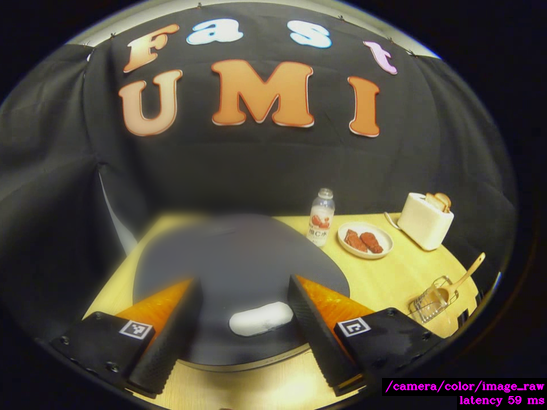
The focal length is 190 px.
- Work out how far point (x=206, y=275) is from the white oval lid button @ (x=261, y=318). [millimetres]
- 75 millimeters
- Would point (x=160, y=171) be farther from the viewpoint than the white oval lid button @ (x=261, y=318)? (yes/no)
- Yes
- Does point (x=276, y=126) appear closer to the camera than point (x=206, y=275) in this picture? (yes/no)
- No
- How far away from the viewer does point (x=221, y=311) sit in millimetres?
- 122 millimeters
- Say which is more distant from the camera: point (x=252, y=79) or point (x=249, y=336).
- Point (x=252, y=79)
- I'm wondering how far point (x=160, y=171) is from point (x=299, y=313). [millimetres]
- 721 millimeters
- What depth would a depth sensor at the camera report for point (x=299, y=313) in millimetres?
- 112 millimeters
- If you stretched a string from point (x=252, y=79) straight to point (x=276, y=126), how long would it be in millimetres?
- 209 millimeters
